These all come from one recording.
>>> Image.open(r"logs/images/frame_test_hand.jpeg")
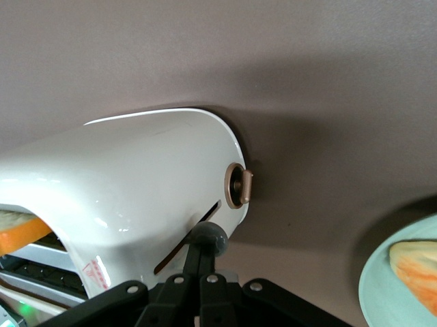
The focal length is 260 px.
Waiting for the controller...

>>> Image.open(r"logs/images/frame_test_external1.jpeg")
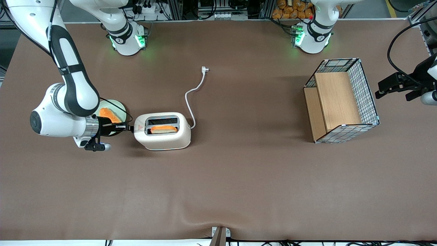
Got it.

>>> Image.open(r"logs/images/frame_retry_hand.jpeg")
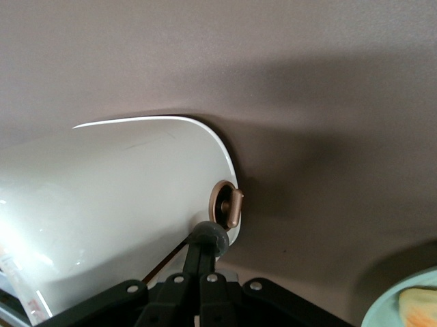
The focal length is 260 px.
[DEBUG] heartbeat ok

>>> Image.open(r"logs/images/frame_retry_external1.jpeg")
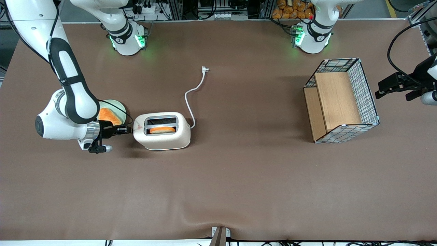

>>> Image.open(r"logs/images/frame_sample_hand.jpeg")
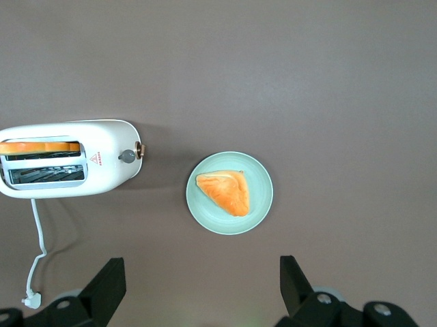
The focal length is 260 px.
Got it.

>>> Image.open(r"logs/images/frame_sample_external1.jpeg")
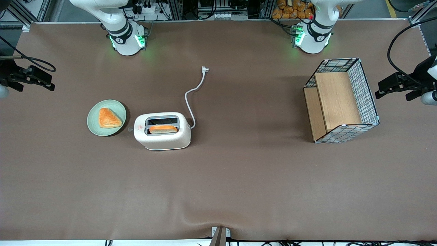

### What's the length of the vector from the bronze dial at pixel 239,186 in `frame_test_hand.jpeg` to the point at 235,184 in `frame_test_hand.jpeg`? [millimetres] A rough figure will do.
Just about 5 mm.

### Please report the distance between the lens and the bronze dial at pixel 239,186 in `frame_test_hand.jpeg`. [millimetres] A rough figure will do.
I'd estimate 228 mm.

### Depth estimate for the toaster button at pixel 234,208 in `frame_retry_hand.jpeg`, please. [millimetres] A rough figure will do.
It's 202 mm away.

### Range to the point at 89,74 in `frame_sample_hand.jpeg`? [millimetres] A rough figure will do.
Roughly 578 mm from the viewpoint.

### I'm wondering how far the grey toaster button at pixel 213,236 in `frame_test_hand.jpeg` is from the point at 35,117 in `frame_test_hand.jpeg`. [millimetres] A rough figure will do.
It's about 371 mm.

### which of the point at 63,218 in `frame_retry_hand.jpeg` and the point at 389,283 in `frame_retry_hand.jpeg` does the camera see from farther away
The point at 389,283 in `frame_retry_hand.jpeg` is further away.

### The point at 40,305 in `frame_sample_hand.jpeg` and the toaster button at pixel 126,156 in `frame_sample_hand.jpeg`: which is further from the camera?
the point at 40,305 in `frame_sample_hand.jpeg`

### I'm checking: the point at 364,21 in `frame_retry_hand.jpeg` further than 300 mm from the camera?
No.

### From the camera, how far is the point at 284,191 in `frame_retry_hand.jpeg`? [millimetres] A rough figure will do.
Roughly 218 mm.

